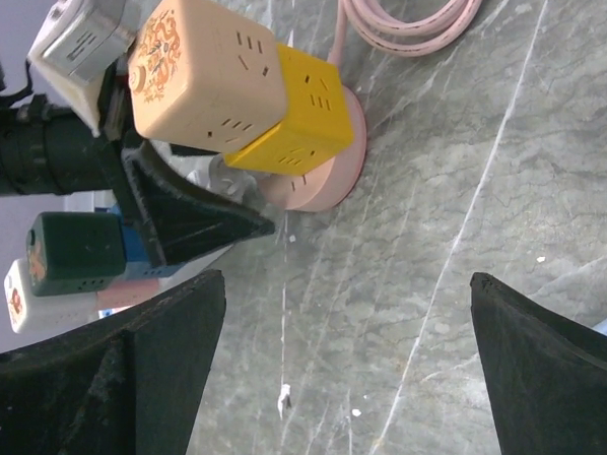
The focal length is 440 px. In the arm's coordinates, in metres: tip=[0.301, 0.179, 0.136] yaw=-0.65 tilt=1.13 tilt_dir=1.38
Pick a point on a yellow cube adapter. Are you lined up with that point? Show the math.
Yellow cube adapter: at (312, 135)
Where the gripper would land if it went straight down: (512, 271)
Error right in the picture ≈ -0.086 m
Error up in the picture ≈ 0.078 m
Picture right, in the arm's axes = (cos(yaw), sin(yaw)) = (cos(-0.65), sin(-0.65)) = (0.796, -0.605)
Picture up, in the arm's axes = (-sin(yaw), cos(yaw)) = (0.605, 0.796)
Move = error right * picture right + error up * picture up = -0.086 * (0.796, -0.605) + 0.078 * (0.605, 0.796) = (-0.021, 0.114) m
Goal = tip + move = (0.301, 0.179) + (-0.021, 0.114) = (0.280, 0.293) m
Length of the move = sqrt((-0.021)^2 + 0.114^2) = 0.116 m
Lined up (within 0.02 m)? 0.116 >= 0.02, so no
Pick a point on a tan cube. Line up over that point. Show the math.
Tan cube: at (204, 61)
Where the gripper would land if it went straight down: (512, 271)
Error right in the picture ≈ -0.073 m
Error up in the picture ≈ 0.095 m
Picture right, in the arm's axes = (cos(yaw), sin(yaw)) = (cos(-0.65), sin(-0.65)) = (0.796, -0.605)
Picture up, in the arm's axes = (-sin(yaw), cos(yaw)) = (0.605, 0.796)
Move = error right * picture right + error up * picture up = -0.073 * (0.796, -0.605) + 0.095 * (0.605, 0.796) = (-0.001, 0.120) m
Goal = tip + move = (0.301, 0.179) + (-0.001, 0.120) = (0.300, 0.299) m
Length of the move = sqrt((-0.001)^2 + 0.120^2) = 0.120 m
Lined up before the move (within 0.02 m)? 0.120 >= 0.02, so no
